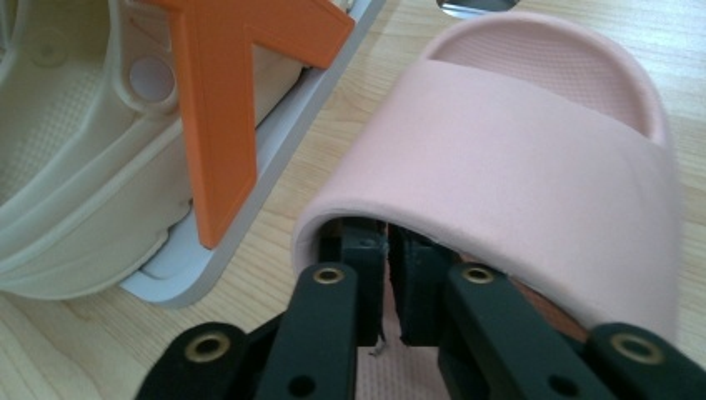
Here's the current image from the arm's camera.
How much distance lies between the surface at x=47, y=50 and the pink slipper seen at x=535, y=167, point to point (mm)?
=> approximately 207 mm
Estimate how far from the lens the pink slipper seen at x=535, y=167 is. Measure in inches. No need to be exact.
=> approximately 3 in
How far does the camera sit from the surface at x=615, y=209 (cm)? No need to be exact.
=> approximately 8 cm
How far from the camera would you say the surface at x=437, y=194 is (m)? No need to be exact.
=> approximately 0.08 m
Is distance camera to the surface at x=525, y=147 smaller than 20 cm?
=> yes
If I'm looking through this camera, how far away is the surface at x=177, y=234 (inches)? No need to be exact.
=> approximately 6 in
